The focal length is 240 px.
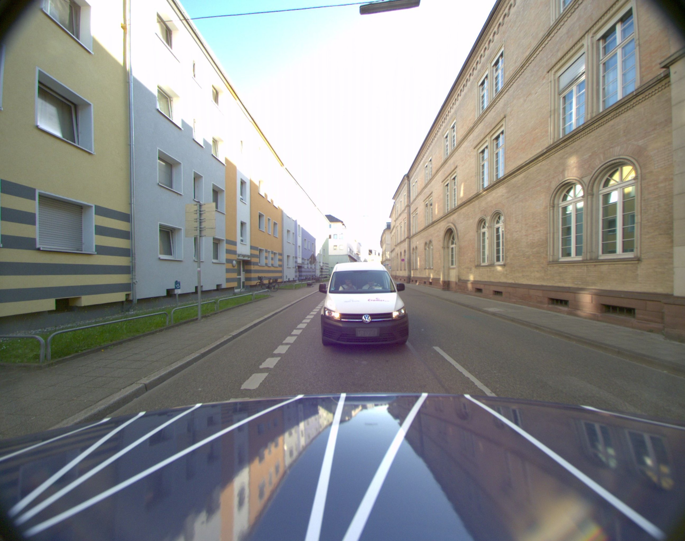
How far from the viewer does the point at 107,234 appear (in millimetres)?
7061

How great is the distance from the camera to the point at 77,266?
629cm

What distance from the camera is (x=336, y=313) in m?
4.54

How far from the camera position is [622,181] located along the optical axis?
21.7 ft

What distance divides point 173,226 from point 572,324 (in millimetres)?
14405

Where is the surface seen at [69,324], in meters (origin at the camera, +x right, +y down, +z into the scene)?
(-7.10, 1.33, 6.23)

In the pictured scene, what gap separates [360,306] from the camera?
475 cm

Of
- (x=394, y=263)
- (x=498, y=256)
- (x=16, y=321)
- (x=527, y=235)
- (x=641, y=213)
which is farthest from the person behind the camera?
(x=394, y=263)

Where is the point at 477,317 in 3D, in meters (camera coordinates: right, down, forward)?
(5.09, 1.67, 9.19)

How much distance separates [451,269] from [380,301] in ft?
52.0

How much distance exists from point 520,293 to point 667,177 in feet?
18.4

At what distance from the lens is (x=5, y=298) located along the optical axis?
4924 mm

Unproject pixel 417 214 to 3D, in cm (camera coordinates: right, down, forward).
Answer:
(871, -693, 2853)

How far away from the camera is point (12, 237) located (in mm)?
5039

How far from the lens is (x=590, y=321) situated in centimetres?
711

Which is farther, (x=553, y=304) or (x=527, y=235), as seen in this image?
(x=527, y=235)

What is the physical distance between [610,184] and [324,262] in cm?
4260

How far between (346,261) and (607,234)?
5963 centimetres

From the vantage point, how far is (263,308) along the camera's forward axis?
1047cm

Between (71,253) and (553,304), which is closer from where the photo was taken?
(71,253)

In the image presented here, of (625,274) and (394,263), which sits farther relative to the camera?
(394,263)

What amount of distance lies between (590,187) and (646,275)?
2.97 meters

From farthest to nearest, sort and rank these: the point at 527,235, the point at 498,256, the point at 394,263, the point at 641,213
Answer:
the point at 394,263, the point at 498,256, the point at 527,235, the point at 641,213
